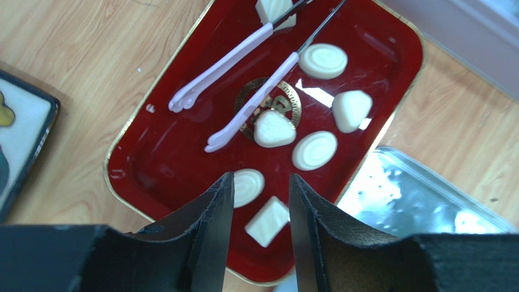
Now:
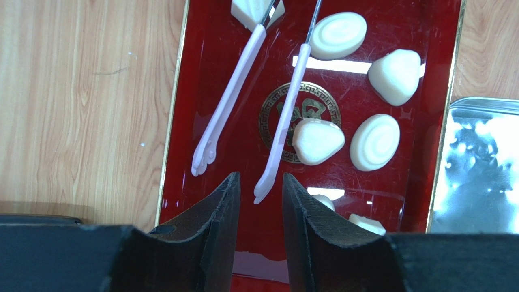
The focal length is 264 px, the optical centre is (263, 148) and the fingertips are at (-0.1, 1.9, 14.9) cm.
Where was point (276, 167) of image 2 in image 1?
[234, 131]
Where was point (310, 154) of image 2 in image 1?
[263, 135]
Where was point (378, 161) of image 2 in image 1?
[310, 163]
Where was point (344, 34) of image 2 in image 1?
[327, 60]
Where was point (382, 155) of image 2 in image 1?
[314, 160]
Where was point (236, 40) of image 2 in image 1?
[249, 26]
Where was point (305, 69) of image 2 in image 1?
[288, 72]
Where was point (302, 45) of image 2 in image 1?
[293, 52]
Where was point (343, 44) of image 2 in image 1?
[323, 68]
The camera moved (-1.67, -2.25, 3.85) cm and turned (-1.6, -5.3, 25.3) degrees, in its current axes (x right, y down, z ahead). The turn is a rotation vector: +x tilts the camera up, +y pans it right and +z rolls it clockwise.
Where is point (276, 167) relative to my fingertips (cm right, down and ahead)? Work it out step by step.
In image 1: (234, 131)
Lens distortion: small
Corrected for the turn = (234, 131) rotated by (1.6, 5.3, -25.3) degrees = (252, 133)
Shift in y = 133 − 167 = -34 px
Pixels from centre = 133 − 148 = -15 px
Depth = (focal length × move down − pixels from centre × move ahead) ÷ shift = (264 × (-2.25) − (-15) × 3.85) ÷ (-34) = (-594 − (-57.75)) ÷ (-34) = -536.25 ÷ (-34) = 15.8 cm
Right of the camera = (x − centre x) × depth ÷ focal length = (276 − 263) × 15.8 ÷ 264 = 0.8 cm
Down from the camera = (y − centre y) × depth ÷ focal length = (167 − 148) × 15.8 ÷ 264 = 1.1 cm
From the fingertips = (right, down, depth) − fingertips = (0.8, 1.1, 15.8) − (-0.1, 1.9, 14.9) = (0.9, -0.8, 0.9) cm
Between the fingers? maybe
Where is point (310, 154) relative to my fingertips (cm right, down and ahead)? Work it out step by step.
In image 1: (263, 135)
Lens distortion: small
Corrected for the turn = (263, 135) rotated by (1.6, 5.3, -25.3) degrees = (280, 124)
Shift in x = 280 − 310 = -30 px
Pixels from centre = 280 − 263 = 17 px
Depth = (focal length × move right − pixels from centre × move ahead) ÷ shift = (264 × (-1.67) − 17 × 3.85) ÷ (-30) = (-440.88 − 65.45) ÷ (-30) = -506.33 ÷ (-30) = 16.9 cm
Right of the camera = (x − centre x) × depth ÷ focal length = (310 − 263) × 16.9 ÷ 264 = 3.0 cm
Down from the camera = (y − centre y) × depth ÷ focal length = (154 − 148) × 16.9 ÷ 264 = 0.4 cm
From the fingertips = (right, down, depth) − fingertips = (3.0, 0.4, 16.9) − (-0.1, 1.9, 14.9) = (3.1, -1.5, 2.0) cm
Between the fingers? no
